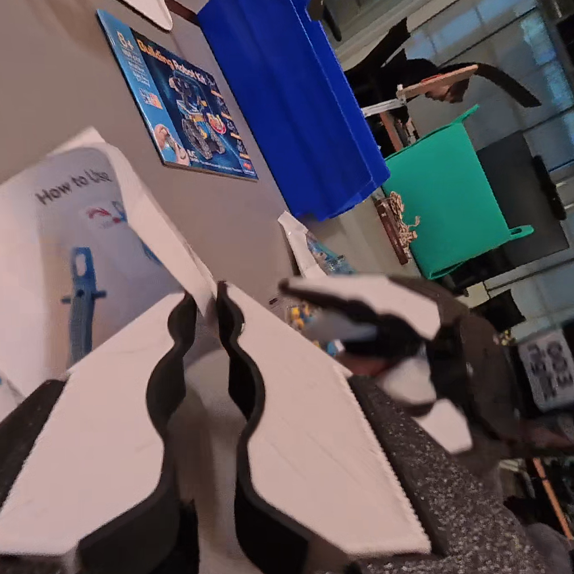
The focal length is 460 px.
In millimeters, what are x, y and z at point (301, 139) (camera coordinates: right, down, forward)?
(10, -164, 553)

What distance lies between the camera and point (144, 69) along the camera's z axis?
0.377m

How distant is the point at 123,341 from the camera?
100 millimetres

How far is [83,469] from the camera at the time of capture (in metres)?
0.068

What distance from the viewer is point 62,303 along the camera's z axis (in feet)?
0.665

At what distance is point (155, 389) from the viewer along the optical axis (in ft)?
0.291

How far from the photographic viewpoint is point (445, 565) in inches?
2.47

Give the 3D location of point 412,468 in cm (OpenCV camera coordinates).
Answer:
(2.0, 3.0, 7.7)

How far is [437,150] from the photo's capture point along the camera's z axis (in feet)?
4.913

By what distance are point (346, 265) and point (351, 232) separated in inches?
10.18

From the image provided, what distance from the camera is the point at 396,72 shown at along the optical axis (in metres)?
3.041

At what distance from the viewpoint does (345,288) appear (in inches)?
8.72

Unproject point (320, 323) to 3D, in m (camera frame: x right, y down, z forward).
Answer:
(0.016, 0.022, 0.260)
